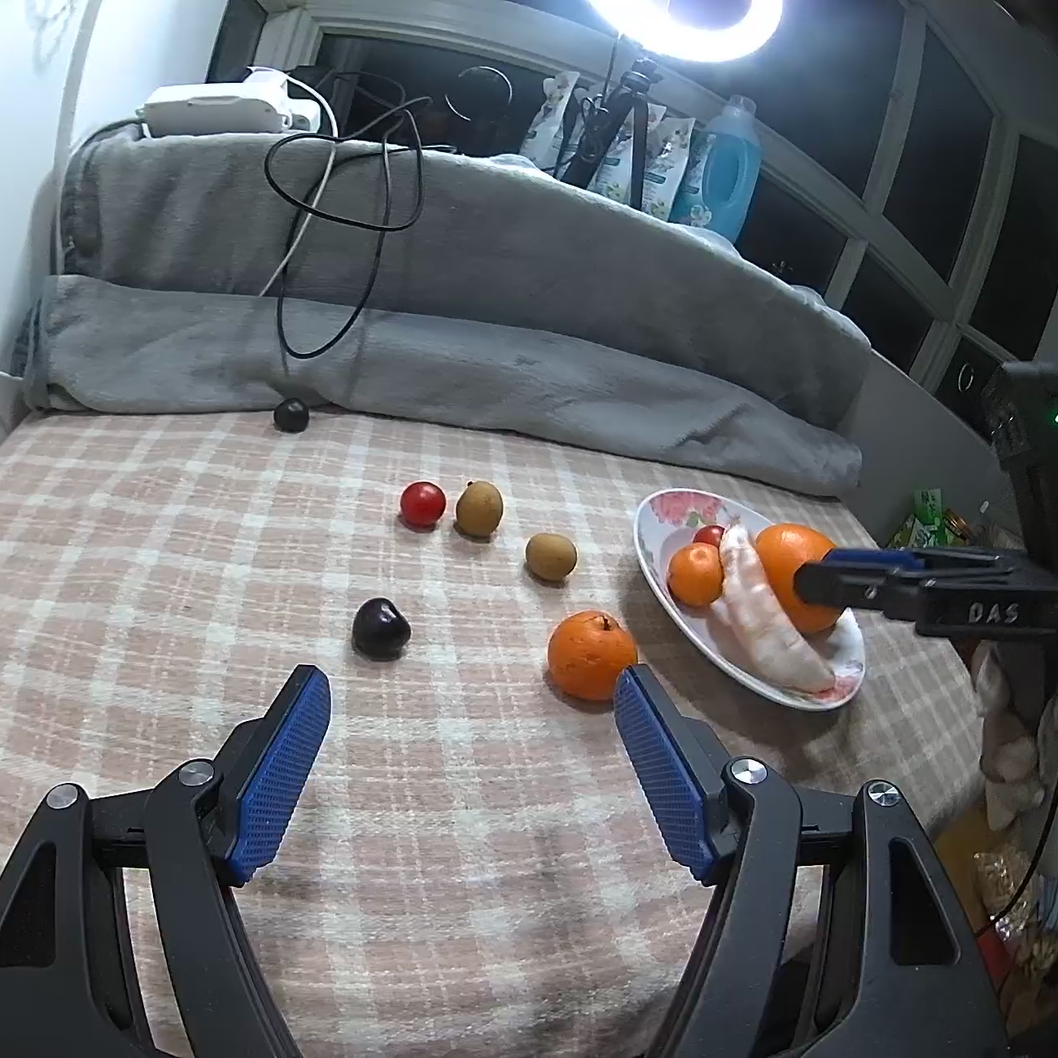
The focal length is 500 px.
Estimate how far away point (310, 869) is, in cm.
13.2
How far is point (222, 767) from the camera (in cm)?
7.4
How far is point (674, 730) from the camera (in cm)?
8.3
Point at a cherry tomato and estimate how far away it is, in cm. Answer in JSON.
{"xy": [421, 503], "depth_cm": 26.9}
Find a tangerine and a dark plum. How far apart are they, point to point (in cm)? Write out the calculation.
Tangerine: pixel (590, 656), depth ≈ 19.8 cm
Dark plum: pixel (381, 629), depth ≈ 20.2 cm
Gap in the image plane ≈ 8.6 cm
Depth gap = 20.2 − 19.8 = 0.4 cm
Straight-line distance = √(gap in the image plane² + depth gap²) = √(8.6² + 0.4²) = 8.6 cm
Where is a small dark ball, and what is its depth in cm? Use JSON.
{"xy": [291, 416], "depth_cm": 31.4}
